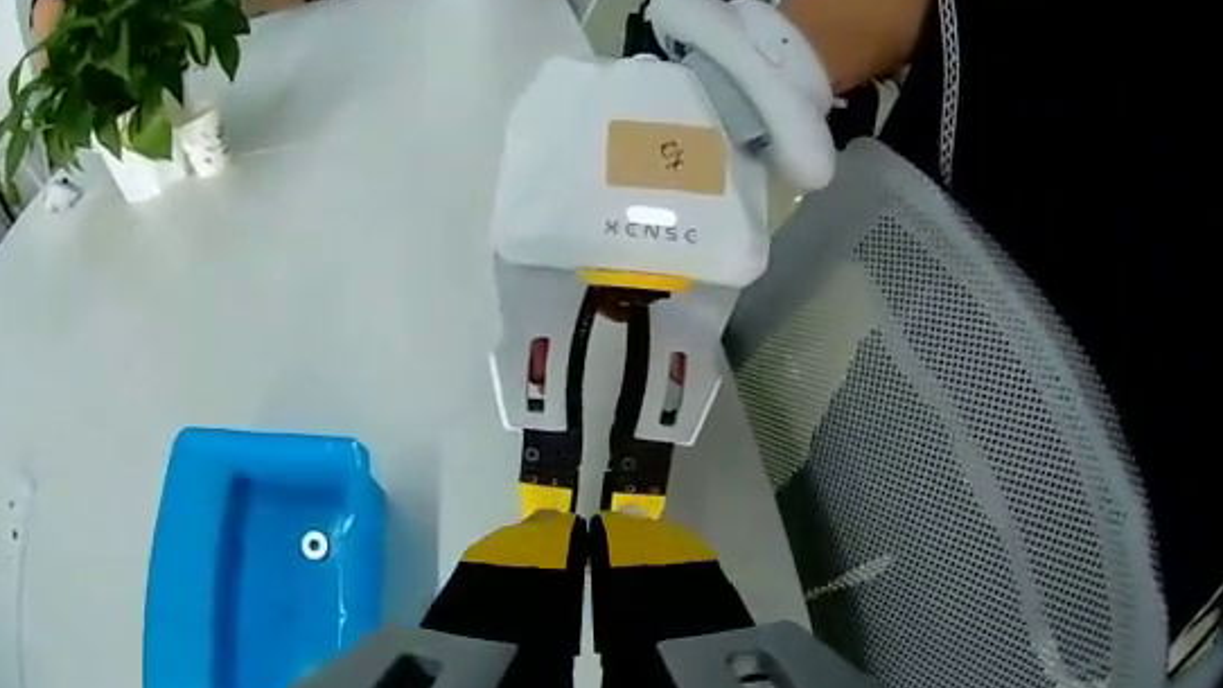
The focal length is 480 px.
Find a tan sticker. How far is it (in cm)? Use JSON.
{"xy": [648, 156], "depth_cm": 9.5}
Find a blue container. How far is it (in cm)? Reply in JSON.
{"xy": [267, 558], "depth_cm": 18.7}
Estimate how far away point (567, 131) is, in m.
0.102
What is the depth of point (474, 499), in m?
0.231
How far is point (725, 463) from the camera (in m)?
0.252
